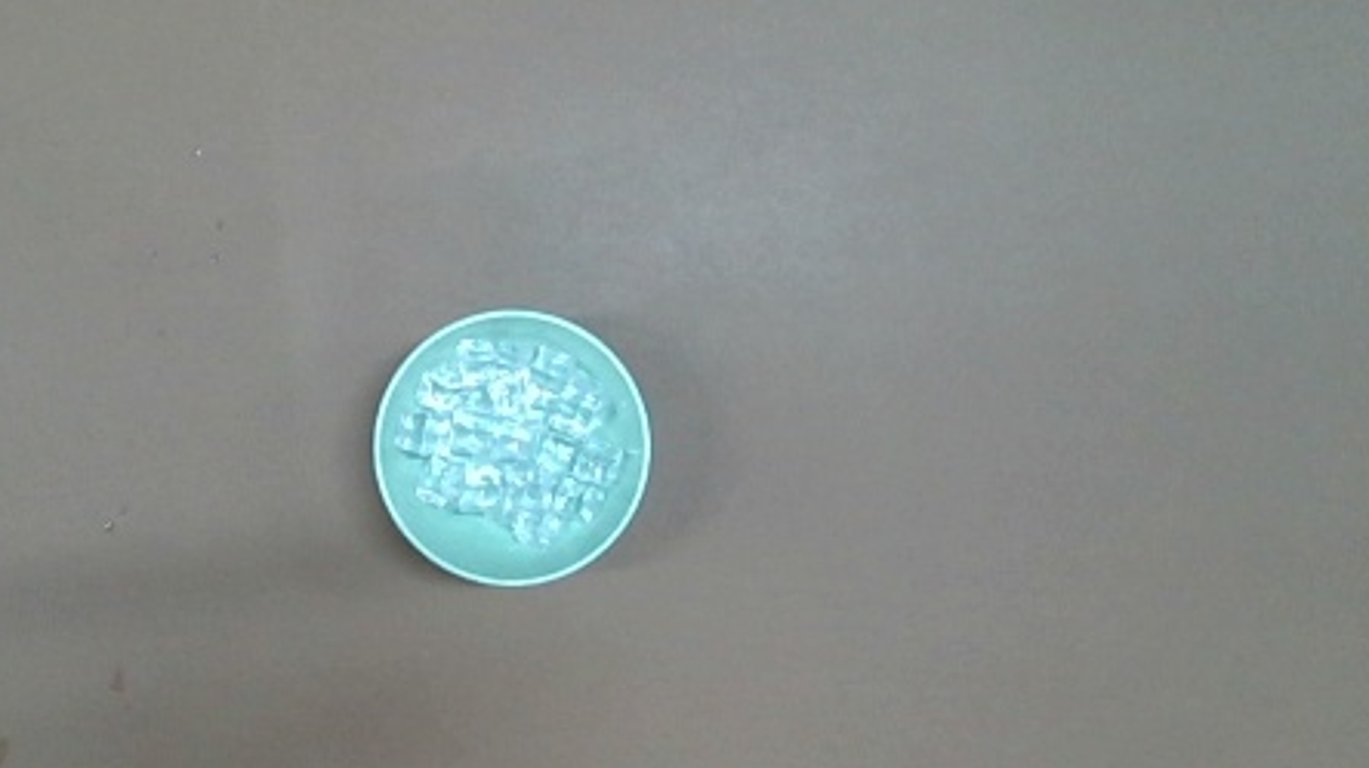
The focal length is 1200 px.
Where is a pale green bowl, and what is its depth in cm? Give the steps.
Pixel: (479, 550)
Edge pixels: (374, 447), (649, 447)
Apparent size = 649 - 374 = 275 px
Real size ≈ 13.4 cm
Distance = focal length · real size / apparent size = 1200 · 13.4 / 275 = 58.5 cm
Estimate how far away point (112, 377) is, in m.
0.625
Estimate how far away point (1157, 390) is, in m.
0.625
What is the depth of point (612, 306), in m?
0.620
